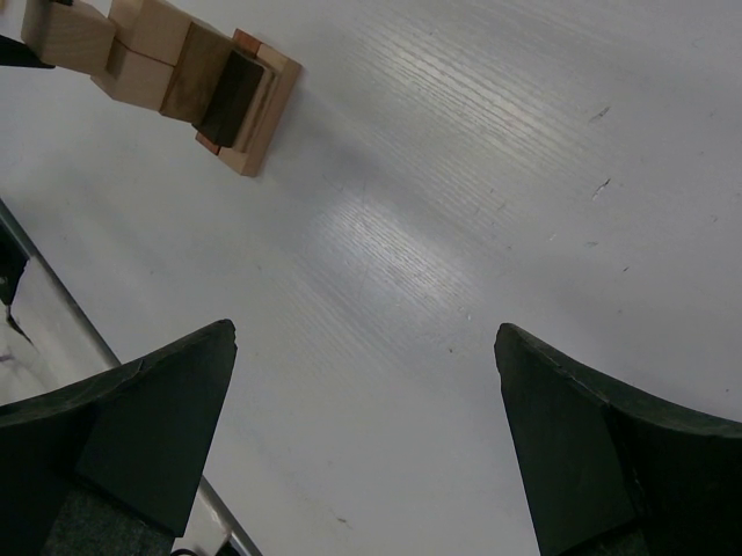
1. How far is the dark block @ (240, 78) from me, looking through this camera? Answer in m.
About 0.291 metres.
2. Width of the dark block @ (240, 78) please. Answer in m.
About 0.024 metres.
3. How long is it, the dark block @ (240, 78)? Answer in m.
About 0.059 metres.
